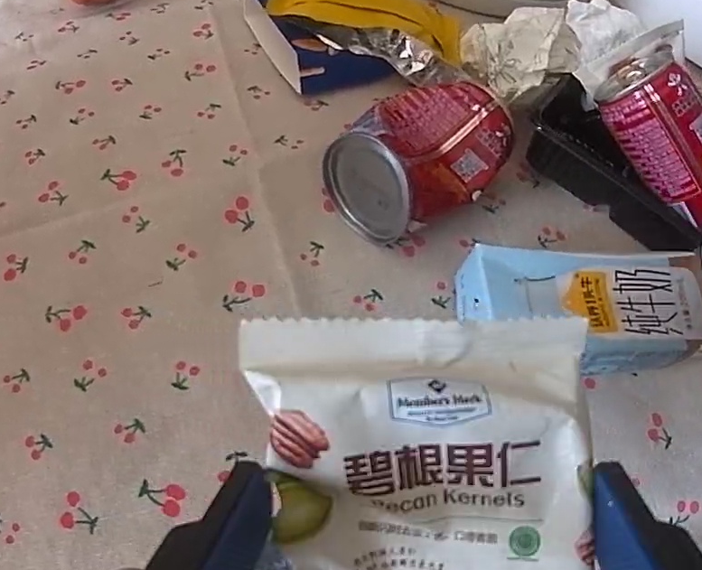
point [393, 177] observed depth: 22.1 cm.
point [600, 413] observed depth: 22.1 cm.
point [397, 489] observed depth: 10.8 cm.
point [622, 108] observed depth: 22.4 cm.
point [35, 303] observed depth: 21.3 cm.
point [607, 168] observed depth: 24.4 cm.
